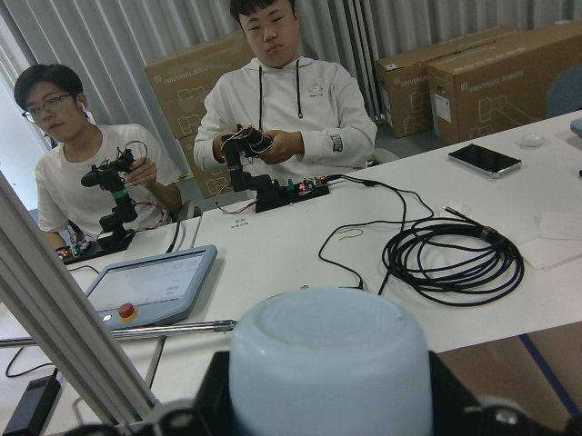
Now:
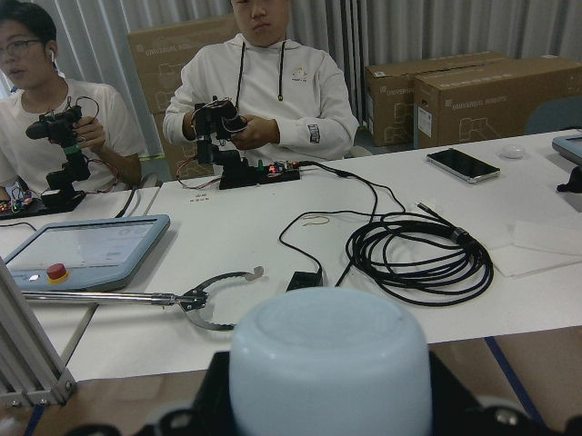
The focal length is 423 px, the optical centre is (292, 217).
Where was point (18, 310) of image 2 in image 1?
[117, 358]
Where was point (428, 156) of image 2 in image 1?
[450, 155]
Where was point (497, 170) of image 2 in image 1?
[519, 161]
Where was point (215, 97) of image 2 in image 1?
[239, 125]
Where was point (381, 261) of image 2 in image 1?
[416, 267]
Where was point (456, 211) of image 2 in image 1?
[483, 208]
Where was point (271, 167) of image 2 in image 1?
[301, 185]
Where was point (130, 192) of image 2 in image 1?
[175, 225]
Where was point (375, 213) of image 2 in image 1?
[405, 220]
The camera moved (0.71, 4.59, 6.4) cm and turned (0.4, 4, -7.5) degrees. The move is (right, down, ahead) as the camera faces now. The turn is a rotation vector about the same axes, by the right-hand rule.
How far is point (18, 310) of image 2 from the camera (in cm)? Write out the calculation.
In image 1: (117, 358)
Lens distortion: small
Corrected for the turn = (117, 358) rotated by (-0.4, -4, 7.5) degrees = (63, 339)
Shift in x = 63 − 18 = 45 px
Pixels from centre = 63 − 292 = -229 px
Depth = (focal length × move right − pixels from centre × move ahead) / shift = (423 × 0.71 − (-229) × 6.4) / 45 = (300.33 − (-1465.6)) / 45 = 1765.93 / 45 = 39.2 cm
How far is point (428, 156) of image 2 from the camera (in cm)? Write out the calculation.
In image 1: (450, 155)
Lens distortion: small
Corrected for the turn = (450, 155) rotated by (-0.4, -4, 7.5) degrees = (423, 178)
Shift in y = 178 − 156 = 22 px
Pixels from centre = 178 − 217 = -39 px
Depth = (focal length × move down − pixels from centre × move ahead) / shift = (423 × 4.59 − (-39) × 6.4) / 22 = (1941.57 − (-249.6)) / 22 = 2191.17 / 22 = 99.6 cm
